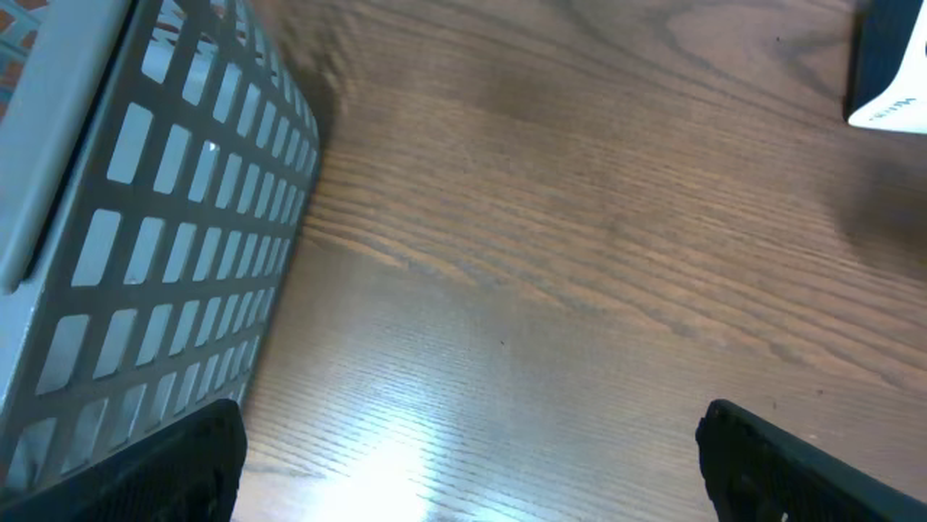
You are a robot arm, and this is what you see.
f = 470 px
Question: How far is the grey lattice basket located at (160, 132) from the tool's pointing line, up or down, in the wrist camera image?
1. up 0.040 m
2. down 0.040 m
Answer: 1

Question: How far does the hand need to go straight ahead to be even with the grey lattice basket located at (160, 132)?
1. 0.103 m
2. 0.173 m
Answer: 1

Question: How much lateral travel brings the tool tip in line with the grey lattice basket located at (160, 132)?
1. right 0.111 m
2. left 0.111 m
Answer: 2

